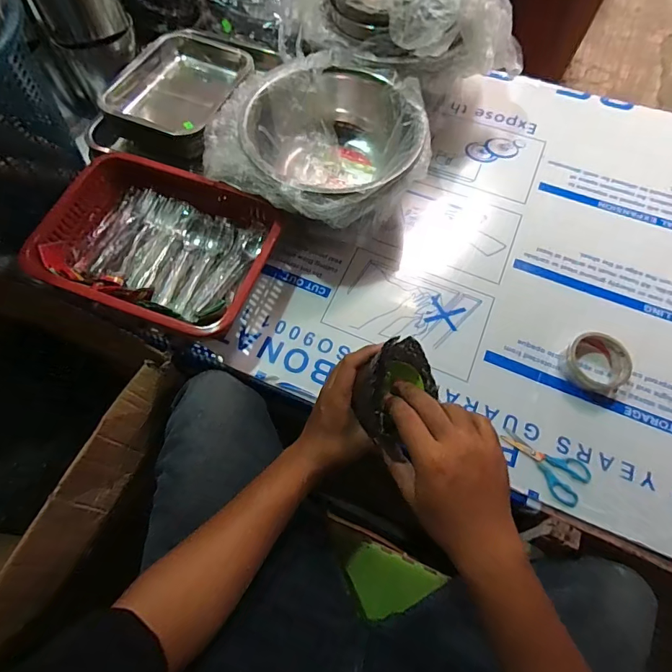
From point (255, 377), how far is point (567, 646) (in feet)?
1.535

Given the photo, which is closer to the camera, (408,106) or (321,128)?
(408,106)

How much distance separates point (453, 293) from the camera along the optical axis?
0.695m

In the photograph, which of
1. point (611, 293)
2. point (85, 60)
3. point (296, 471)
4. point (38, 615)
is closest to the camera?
point (296, 471)

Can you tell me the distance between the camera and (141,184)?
28.20 inches

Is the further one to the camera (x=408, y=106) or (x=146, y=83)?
(x=146, y=83)

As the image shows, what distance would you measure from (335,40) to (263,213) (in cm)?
30.9

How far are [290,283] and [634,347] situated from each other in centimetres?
55.6

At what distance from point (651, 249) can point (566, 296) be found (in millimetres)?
178

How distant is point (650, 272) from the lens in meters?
0.699

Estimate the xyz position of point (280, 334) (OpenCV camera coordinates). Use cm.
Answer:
(-8.7, -0.2, 66.1)

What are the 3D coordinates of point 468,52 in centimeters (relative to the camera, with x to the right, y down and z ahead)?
(21.8, -46.5, 69.0)

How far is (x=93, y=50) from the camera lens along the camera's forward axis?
0.753 metres

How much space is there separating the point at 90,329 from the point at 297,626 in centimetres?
99.5

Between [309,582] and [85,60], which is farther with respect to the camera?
[85,60]

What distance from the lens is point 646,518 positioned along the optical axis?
21.90 inches

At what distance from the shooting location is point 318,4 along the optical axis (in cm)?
72.9

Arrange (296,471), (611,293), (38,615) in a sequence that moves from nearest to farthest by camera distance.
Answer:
(296,471) < (38,615) < (611,293)

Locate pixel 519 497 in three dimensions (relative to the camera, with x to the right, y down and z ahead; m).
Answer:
(0.256, 0.225, 0.586)

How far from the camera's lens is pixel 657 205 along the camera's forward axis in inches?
29.25

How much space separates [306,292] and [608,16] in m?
1.805

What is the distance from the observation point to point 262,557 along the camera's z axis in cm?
42.0

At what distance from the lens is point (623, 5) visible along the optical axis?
160.6 centimetres
